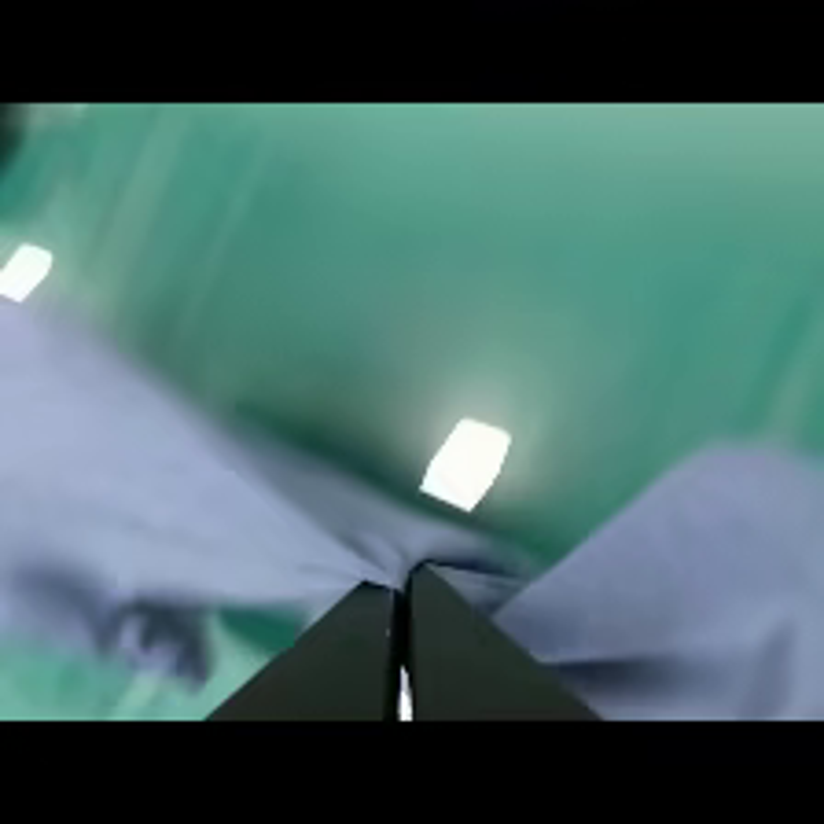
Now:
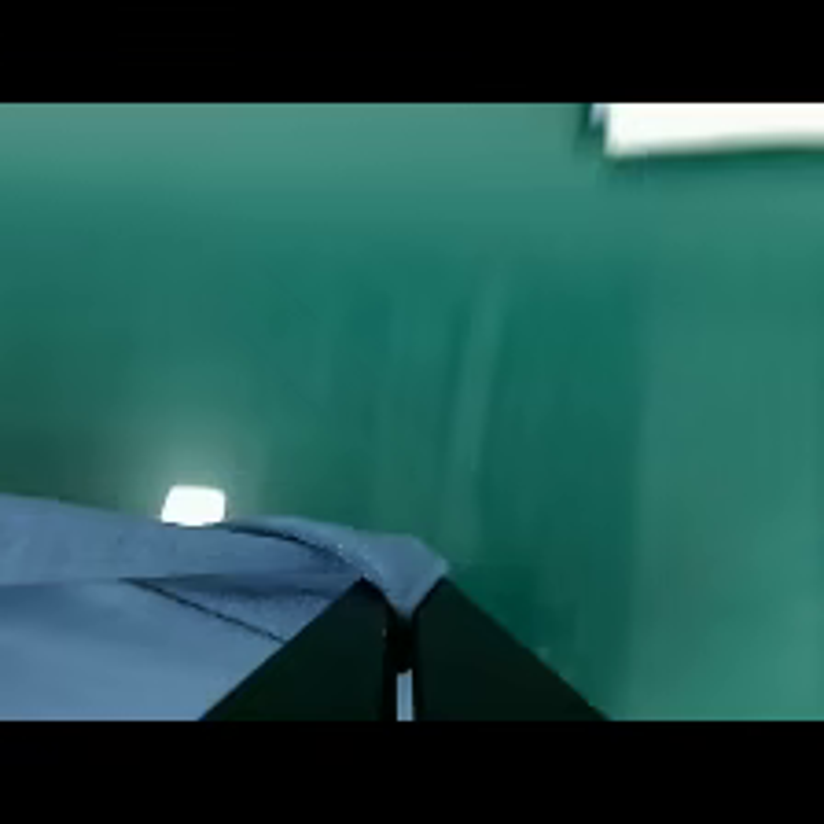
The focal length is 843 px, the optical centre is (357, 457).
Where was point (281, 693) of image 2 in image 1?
on the gripper
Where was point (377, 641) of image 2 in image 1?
on the gripper
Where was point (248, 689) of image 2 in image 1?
on the gripper
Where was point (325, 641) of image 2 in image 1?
on the gripper
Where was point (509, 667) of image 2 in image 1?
on the gripper
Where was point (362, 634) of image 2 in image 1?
on the gripper
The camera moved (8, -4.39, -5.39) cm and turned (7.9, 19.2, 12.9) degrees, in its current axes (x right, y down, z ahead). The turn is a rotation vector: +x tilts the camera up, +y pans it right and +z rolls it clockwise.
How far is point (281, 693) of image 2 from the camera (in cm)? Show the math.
Match in image 1: it moves with the camera, so can't triangulate
Depth by eye ≈ 11.0 cm
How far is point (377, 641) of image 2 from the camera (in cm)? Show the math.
Match in image 1: it moves with the camera, so can't triangulate
Depth by eye ≈ 12.7 cm
